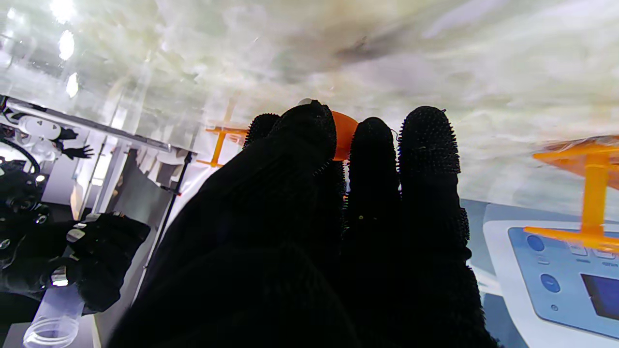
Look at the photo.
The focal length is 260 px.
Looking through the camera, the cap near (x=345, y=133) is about 0.13 meters away.
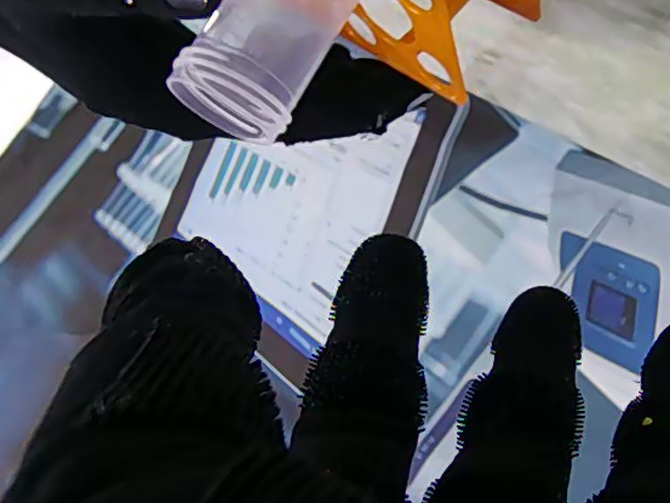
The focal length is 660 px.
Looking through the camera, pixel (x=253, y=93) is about 0.20 meters away.
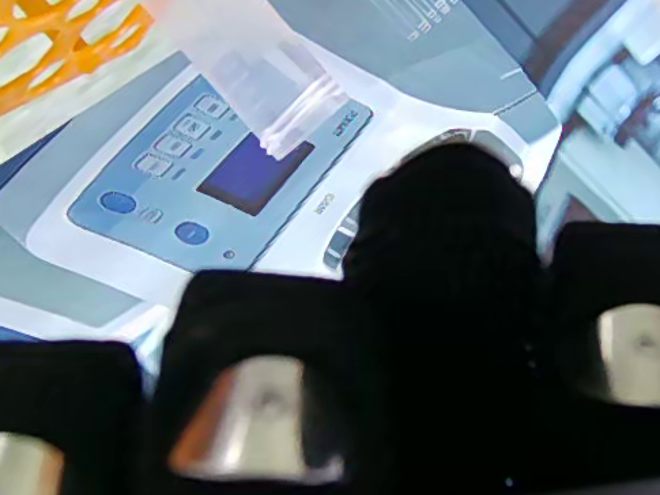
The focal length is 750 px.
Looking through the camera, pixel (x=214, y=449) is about 0.06 meters away.
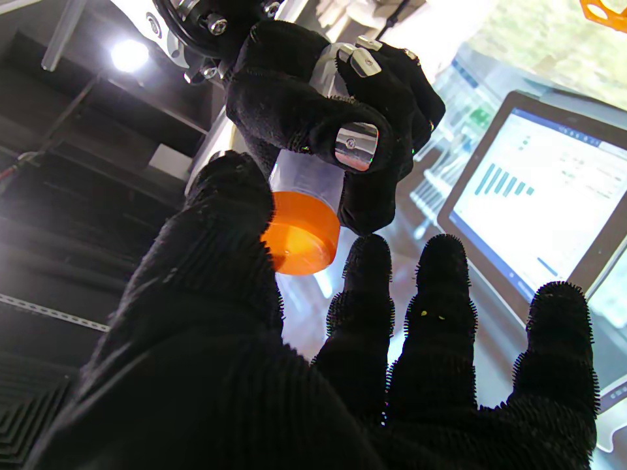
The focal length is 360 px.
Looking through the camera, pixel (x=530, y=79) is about 0.82 meters away.
